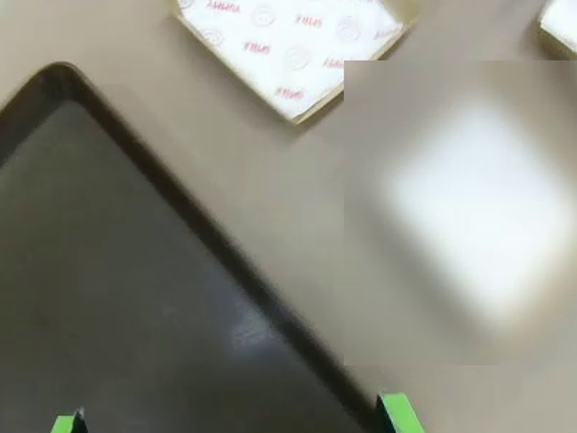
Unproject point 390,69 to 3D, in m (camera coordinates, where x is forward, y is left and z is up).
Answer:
(0.371, -0.077, 0.108)

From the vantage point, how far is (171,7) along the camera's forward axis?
1.257ft

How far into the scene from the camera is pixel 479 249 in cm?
35.2

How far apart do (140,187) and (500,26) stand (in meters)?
0.304

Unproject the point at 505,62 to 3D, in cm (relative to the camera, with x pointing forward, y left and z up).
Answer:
(36.8, -16.9, 11.9)

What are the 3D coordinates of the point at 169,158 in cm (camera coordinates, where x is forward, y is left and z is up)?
(36.8, 8.5, 4.2)

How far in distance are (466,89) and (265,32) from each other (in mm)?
155

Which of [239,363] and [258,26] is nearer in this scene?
[239,363]

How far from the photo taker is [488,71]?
368 mm

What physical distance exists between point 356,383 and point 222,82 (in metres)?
0.235

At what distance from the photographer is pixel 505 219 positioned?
354 millimetres

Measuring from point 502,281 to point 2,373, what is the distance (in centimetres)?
38.2

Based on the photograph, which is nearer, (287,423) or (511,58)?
(287,423)

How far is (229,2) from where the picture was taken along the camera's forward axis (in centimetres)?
37.8

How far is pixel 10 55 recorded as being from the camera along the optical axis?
389mm

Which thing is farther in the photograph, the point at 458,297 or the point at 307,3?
the point at 307,3

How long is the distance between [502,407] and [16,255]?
15.01 inches

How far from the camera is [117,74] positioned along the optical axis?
37.9 cm

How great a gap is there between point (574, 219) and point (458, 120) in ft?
0.379

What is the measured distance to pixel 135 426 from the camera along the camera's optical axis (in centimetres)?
33.9

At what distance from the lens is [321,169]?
0.363 meters
